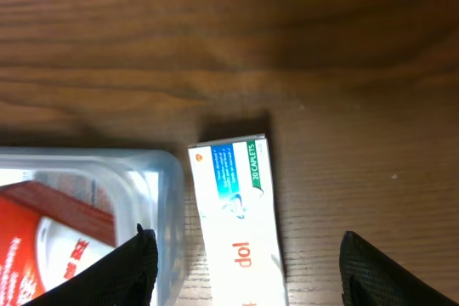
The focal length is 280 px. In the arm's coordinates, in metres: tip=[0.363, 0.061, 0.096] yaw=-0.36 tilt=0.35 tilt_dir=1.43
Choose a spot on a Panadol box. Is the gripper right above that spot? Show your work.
Panadol box: at (230, 161)
Going straight down, the gripper lands at: (258, 194)
Offset right in the image ≈ -0.018 m
Offset up in the image ≈ 0.022 m
Image right, in the arm's axes = (cos(yaw), sin(yaw)) = (cos(-0.36), sin(-0.36)) = (0.936, -0.352)
Image up, in the arm's axes = (-sin(yaw), cos(yaw)) = (0.352, 0.936)
Move = offset right * image right + offset up * image up = -0.018 * (0.936, -0.352) + 0.022 * (0.352, 0.936) = (-0.009, 0.027) m
New position = tip + move = (0.363, 0.061) + (-0.009, 0.027) = (0.354, 0.088) m
Distance to move = sqrt((-0.009)^2 + 0.027^2) = 0.028 m
Lined up (within 0.02 m)? 0.028 >= 0.02, so no
